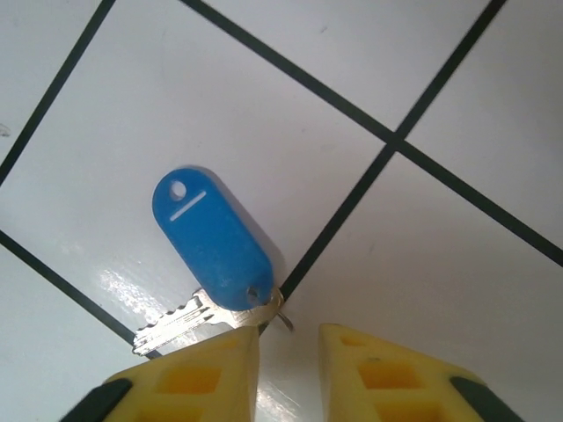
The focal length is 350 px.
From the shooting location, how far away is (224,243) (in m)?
0.105

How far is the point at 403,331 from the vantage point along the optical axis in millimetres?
105

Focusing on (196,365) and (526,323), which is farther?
(526,323)

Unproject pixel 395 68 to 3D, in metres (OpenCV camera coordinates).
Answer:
(0.034, -0.043, 0.102)

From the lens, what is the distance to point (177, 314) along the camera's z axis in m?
0.112

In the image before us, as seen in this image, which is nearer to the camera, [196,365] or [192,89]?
[196,365]

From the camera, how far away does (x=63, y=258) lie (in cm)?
11.5

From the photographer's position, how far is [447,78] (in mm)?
101

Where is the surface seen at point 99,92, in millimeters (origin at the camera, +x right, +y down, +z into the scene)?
(-58, -39, 111)

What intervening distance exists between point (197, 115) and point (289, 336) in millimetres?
75

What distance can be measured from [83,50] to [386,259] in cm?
11.7

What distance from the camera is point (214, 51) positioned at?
4.21 inches

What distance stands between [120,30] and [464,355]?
5.79 inches

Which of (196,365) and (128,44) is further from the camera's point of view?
(128,44)

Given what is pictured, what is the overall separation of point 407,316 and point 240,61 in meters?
0.093

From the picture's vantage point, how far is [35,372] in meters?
0.118

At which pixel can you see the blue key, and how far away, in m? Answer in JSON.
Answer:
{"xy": [213, 238], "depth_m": 0.106}

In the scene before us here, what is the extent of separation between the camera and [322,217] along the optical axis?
0.348 feet
